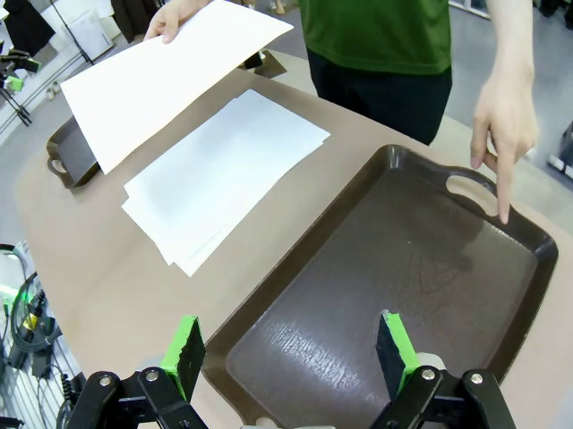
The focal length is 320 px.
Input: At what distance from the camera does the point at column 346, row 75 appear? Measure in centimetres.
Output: 63.0 centimetres
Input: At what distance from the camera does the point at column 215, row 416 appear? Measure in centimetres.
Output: 32.5 centimetres
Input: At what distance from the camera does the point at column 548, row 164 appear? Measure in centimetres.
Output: 129.8 centimetres
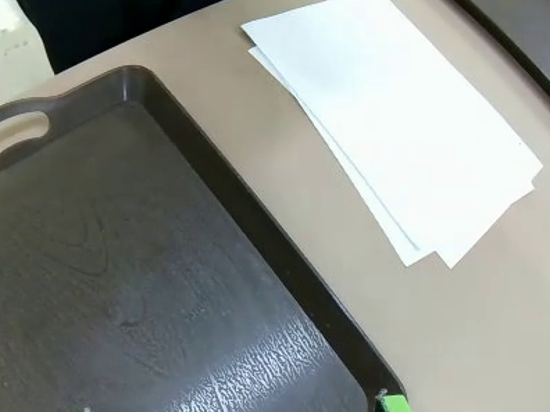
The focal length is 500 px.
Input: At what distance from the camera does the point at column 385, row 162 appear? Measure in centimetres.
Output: 48.4 centimetres
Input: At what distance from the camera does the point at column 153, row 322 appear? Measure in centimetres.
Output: 36.4 centimetres
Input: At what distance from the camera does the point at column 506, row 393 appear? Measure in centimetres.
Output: 41.1 centimetres
